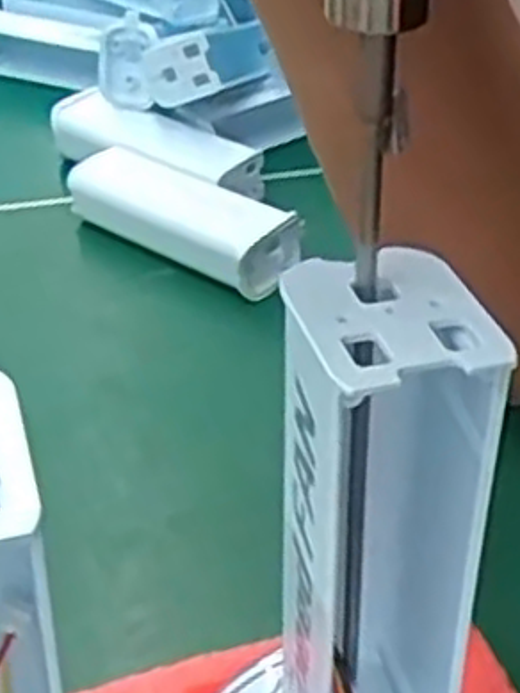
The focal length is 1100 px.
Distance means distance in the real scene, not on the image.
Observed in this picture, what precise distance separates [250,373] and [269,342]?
0.02 m

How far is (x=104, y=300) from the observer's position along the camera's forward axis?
0.45 m

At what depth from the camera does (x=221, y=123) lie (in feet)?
1.67

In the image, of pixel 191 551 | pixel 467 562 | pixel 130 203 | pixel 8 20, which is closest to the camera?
pixel 467 562

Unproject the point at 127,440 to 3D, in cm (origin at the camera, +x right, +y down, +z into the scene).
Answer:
(-4.5, 3.2, 38.0)

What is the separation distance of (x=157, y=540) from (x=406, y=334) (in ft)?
0.68

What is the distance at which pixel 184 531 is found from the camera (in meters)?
0.34

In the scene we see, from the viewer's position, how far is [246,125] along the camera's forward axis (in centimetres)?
52.0

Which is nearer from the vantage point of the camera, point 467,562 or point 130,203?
point 467,562

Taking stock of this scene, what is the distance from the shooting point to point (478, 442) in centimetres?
15.8

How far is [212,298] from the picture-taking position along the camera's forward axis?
1.456 ft

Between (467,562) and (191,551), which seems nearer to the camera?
(467,562)

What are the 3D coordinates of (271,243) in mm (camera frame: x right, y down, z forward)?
(5, -42, 447)

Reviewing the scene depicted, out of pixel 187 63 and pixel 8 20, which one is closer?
pixel 187 63

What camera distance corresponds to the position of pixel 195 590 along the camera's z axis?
0.33m

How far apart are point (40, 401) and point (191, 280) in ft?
0.29

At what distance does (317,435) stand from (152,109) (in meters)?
0.38

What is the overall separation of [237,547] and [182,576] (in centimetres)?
1.9

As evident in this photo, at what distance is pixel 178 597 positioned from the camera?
325 mm

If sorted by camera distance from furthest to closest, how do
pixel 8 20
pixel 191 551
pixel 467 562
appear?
1. pixel 8 20
2. pixel 191 551
3. pixel 467 562

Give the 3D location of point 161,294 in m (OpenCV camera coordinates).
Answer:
(-0.040, -0.021, 0.451)

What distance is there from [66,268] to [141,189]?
4.7 cm

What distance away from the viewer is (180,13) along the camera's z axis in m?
0.57
